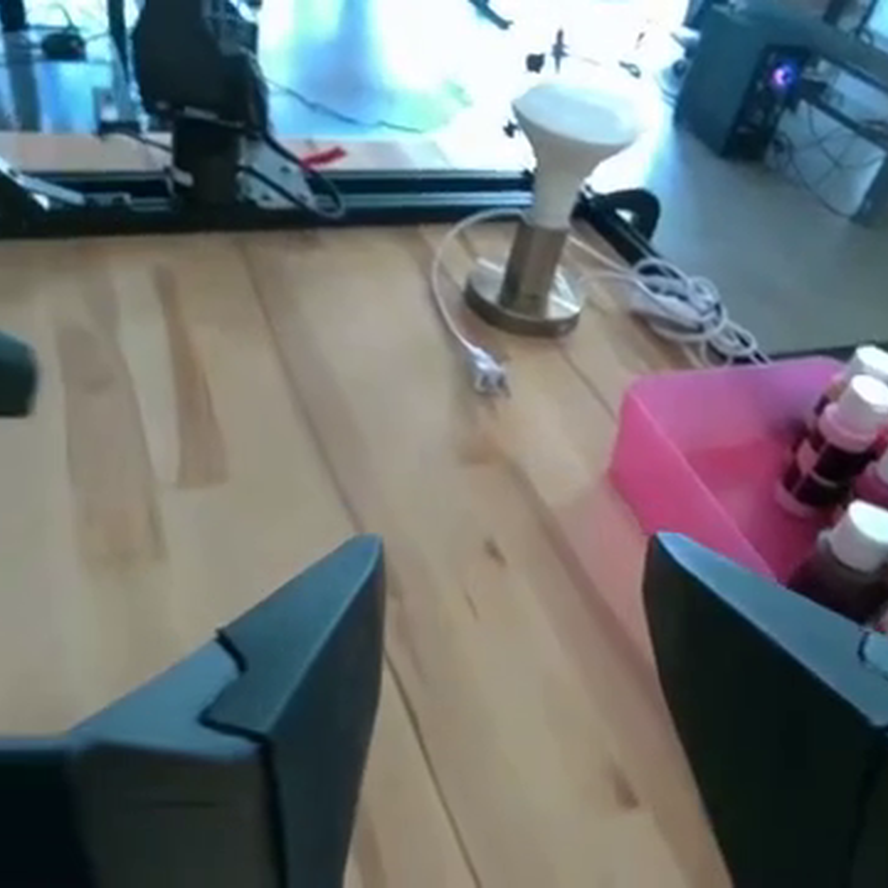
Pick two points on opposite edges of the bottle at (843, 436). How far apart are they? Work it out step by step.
True span ≈ 9.8 cm
Edge pixels: (794, 511), (879, 384)
Span in pixels = √((879 − 794)² + (511 − 384)²) = 153 px
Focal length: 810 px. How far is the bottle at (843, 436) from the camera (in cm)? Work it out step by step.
Depth = focal length × true span ÷ span in pixels = 810 × 9.8 ÷ 153 = 51.9 cm
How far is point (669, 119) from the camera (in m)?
3.72
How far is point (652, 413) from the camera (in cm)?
51.4
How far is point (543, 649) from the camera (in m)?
0.42
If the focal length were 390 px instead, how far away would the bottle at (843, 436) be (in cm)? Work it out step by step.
Depth = focal length × true span ÷ span in pixels = 390 × 9.8 ÷ 153 = 25.0 cm
